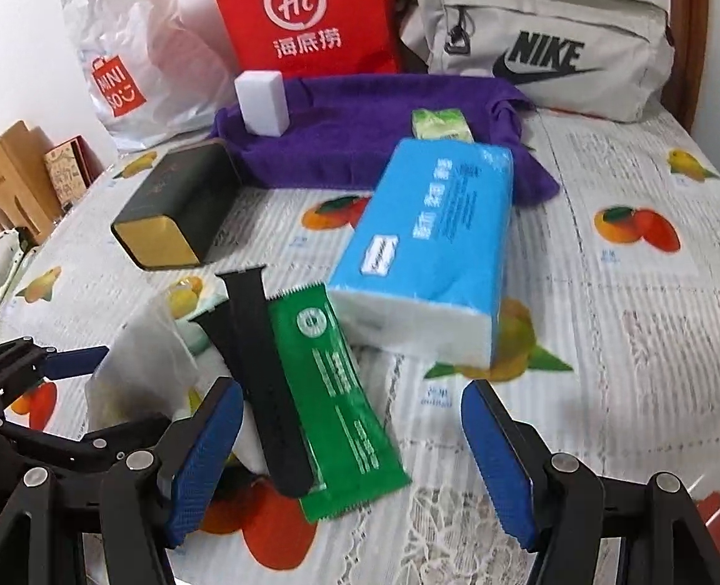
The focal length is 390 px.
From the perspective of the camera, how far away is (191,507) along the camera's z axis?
0.070 meters

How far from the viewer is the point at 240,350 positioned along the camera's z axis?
0.202 m

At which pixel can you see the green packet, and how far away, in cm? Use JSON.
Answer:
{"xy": [337, 396], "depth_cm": 19.8}

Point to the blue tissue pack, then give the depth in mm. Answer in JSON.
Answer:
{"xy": [432, 247], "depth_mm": 199}

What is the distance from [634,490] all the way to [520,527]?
3.1 cm

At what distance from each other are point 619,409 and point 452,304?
12.0 cm

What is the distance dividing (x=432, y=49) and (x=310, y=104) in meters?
0.184

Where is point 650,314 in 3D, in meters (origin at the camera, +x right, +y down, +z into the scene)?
(0.198, 0.016, 0.207)

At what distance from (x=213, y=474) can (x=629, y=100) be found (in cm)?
53.5

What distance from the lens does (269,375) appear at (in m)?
0.195

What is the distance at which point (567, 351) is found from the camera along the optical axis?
207mm

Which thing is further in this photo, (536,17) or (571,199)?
(536,17)

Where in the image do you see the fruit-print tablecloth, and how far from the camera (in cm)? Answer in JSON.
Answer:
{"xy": [657, 359], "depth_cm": 18.6}

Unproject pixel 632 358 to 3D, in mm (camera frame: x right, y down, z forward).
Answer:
(168, 41, 191)

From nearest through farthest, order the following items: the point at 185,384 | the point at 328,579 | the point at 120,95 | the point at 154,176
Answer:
the point at 328,579, the point at 185,384, the point at 154,176, the point at 120,95

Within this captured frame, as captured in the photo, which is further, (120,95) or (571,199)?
(120,95)

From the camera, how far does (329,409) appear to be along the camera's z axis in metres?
0.194

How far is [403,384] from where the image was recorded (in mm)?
215

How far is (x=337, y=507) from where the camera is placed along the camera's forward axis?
0.170 m

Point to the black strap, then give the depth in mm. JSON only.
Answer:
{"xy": [259, 391], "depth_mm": 191}

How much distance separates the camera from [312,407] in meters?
0.194
